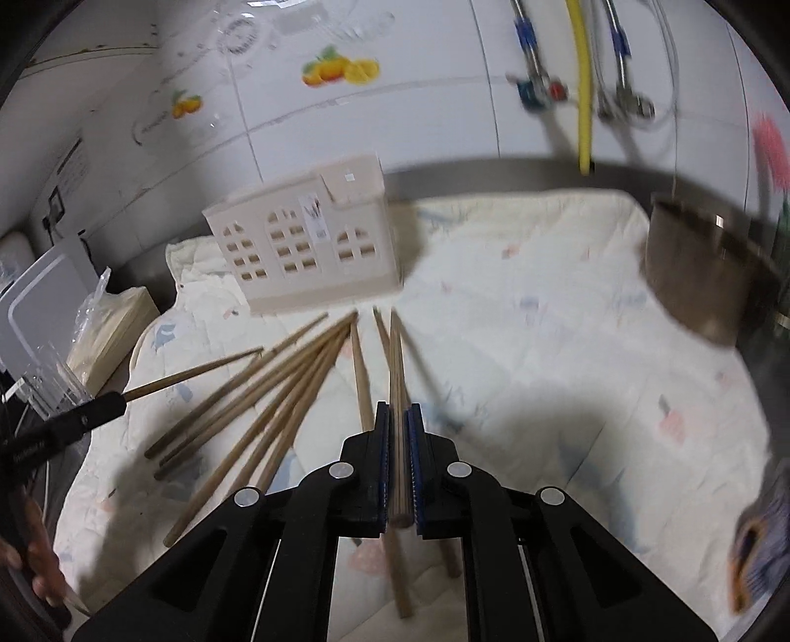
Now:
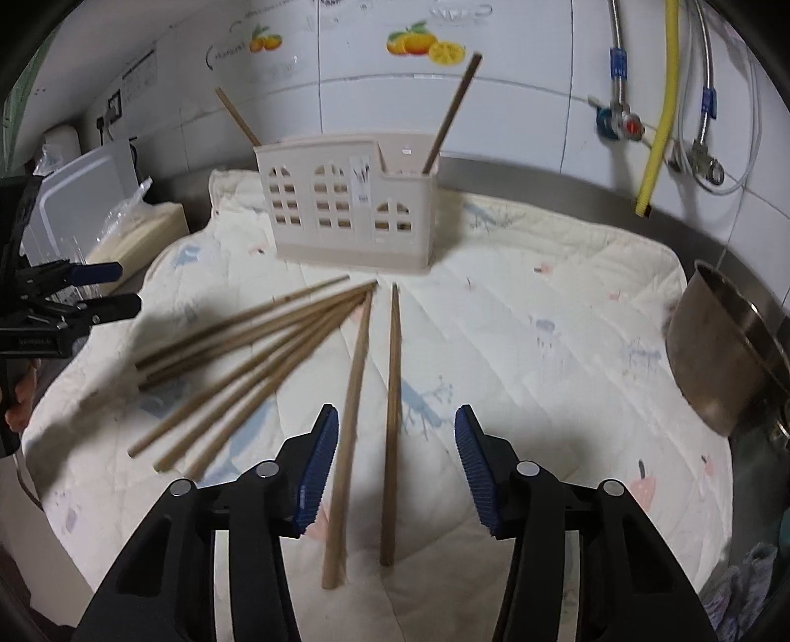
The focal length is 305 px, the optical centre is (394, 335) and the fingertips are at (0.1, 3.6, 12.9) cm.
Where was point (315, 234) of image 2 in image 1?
[283, 281]
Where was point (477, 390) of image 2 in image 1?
[485, 384]
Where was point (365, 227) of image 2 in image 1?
[330, 262]
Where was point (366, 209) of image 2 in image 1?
[326, 243]
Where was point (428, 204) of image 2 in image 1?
[384, 221]
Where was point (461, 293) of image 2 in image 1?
[440, 297]
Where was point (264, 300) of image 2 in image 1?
[252, 359]
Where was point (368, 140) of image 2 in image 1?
[310, 176]
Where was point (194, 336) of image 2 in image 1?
[195, 412]
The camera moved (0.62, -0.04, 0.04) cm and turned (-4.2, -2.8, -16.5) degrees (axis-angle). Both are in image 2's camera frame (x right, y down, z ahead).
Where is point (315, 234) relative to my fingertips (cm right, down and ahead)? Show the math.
Match in image 1: (283, 281)
Lens distortion: small
Without the rotation = (283, 281) rotated by (4.2, 2.8, 16.5) degrees = (320, 231)
Parallax in x = 320 - 315 = 5 px, too small to triangulate
Depth ≈ 31.1 cm
Right of the camera ≈ -8.6 cm
Down from the camera ≈ -11.1 cm
From the fingertips = (right, down, depth) - fingertips = (-8.6, -11.1, 31.1) - (0.1, 3.6, 12.9) = (-8.7, -14.7, 18.2) cm
Would closing now pinch that exact spot? no
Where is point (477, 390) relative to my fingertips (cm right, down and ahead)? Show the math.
Match in image 1: (485, 384)
Lens distortion: small
Without the rotation = (485, 384) rotated by (4.2, 2.8, 16.5) degrees = (485, 388)
Parallax in x = 485 - 477 = 8 px, too small to triangulate
Depth ≈ 20.6 cm
Right of the camera ≈ 5.8 cm
Down from the camera ≈ 3.8 cm
From the fingertips = (right, down, depth) - fingertips = (5.8, 3.8, 20.6) - (0.1, 3.6, 12.9) = (5.7, 0.2, 7.7) cm
Would closing now pinch that exact spot? no
